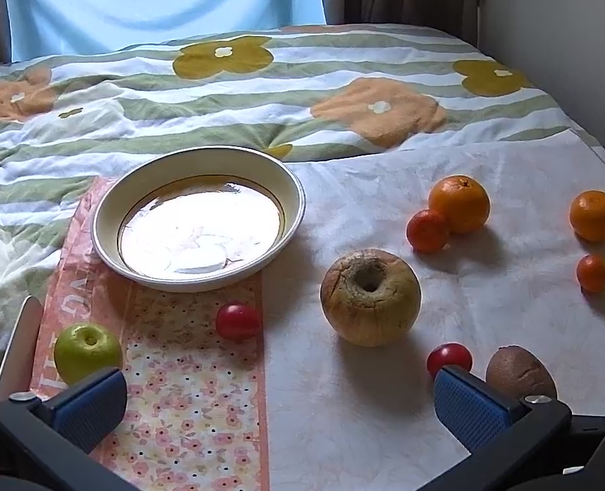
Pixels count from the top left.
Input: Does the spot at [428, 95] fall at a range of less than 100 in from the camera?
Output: yes
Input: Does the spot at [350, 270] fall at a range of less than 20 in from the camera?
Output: yes
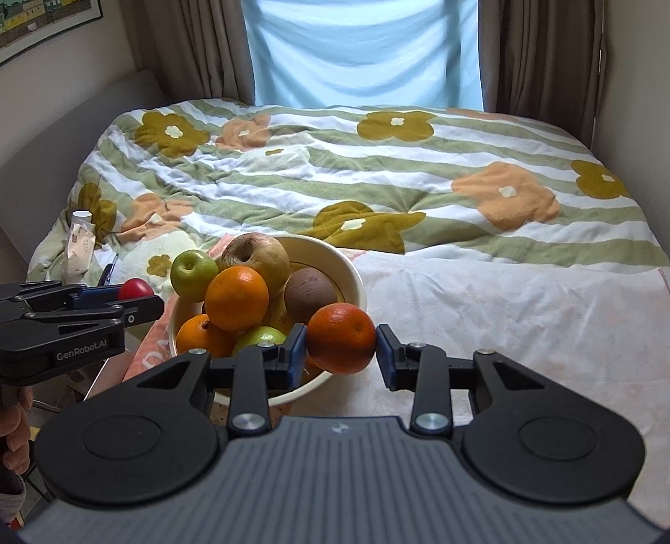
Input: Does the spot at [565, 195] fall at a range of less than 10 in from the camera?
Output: no
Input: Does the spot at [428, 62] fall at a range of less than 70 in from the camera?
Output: yes
